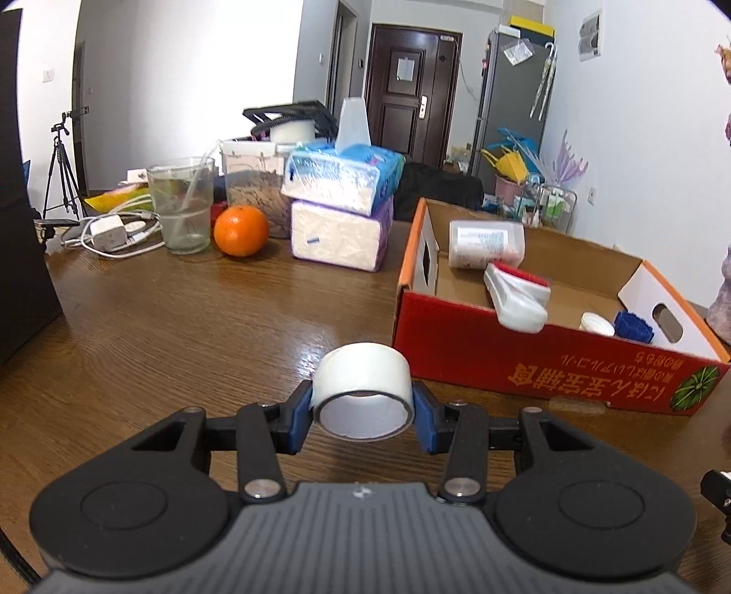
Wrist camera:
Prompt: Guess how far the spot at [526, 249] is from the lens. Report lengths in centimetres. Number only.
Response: 38.8

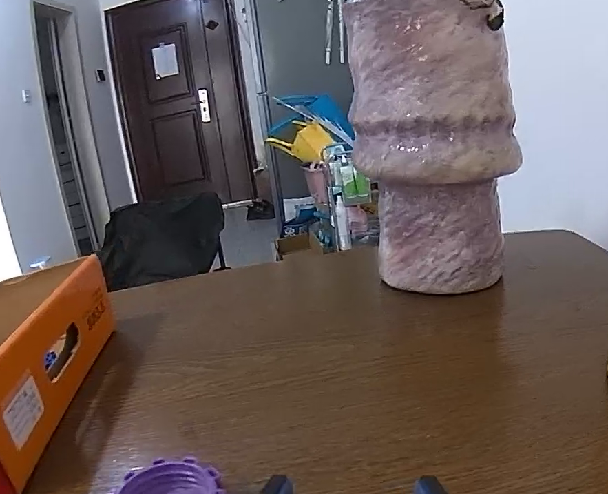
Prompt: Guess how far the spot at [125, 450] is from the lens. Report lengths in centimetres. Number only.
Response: 26.2

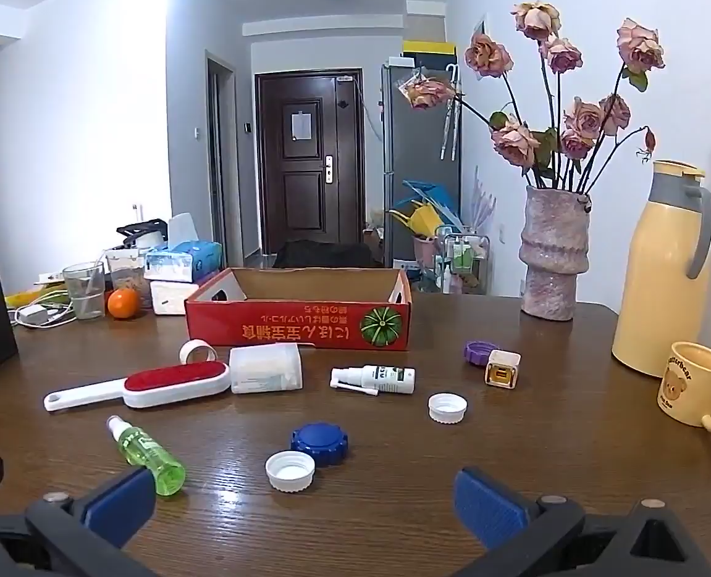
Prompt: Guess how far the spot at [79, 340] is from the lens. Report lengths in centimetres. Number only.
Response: 67.8

